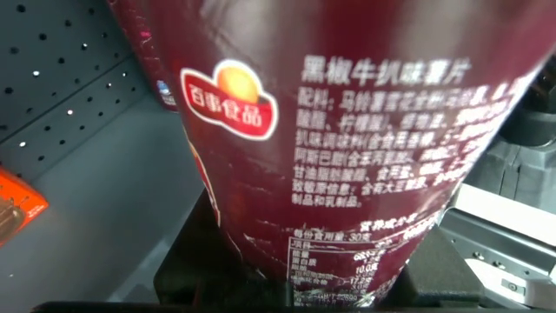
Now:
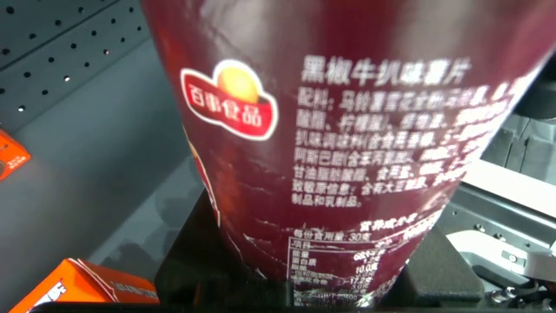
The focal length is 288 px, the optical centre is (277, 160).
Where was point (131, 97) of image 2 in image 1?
[141, 143]
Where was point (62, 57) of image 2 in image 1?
[79, 110]
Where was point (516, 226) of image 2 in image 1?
[515, 254]
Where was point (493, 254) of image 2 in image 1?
[492, 282]
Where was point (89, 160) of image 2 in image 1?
[103, 206]
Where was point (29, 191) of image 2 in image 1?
[46, 239]
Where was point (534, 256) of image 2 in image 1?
[534, 283]
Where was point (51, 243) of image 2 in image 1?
[68, 289]
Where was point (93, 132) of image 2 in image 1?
[106, 178]
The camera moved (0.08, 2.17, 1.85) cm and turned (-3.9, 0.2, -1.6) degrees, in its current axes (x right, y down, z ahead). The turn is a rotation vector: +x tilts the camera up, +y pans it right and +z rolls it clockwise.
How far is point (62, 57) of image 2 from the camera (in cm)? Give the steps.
In image 1: (79, 110)
Lens distortion: small
Without the rotation = (79, 110) rotated by (3.9, -0.2, 1.6) degrees = (76, 84)
Shift in y = 84 - 57 = 27 px
Pixels from centre = 84 - 160 = -76 px
Depth = (focal length · move down - pixels from centre · move ahead) / shift = (288 · 2.17 - (-76) · 1.85) / 27 = (624.96 - (-140.6)) / 27 = 765.56 / 27 = 28.4 cm
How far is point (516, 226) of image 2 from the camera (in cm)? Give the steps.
In image 1: (515, 254)
Lens distortion: small
Without the rotation = (515, 254) rotated by (3.9, -0.2, 1.6) degrees = (506, 239)
Shift in y = 239 - 226 = 13 px
Pixels from centre = 239 - 160 = 79 px
Depth = (focal length · move down - pixels from centre · move ahead) / shift = (288 · 2.17 - 79 · 1.85) / 13 = (624.96 - 146.15) / 13 = 478.81 / 13 = 36.8 cm
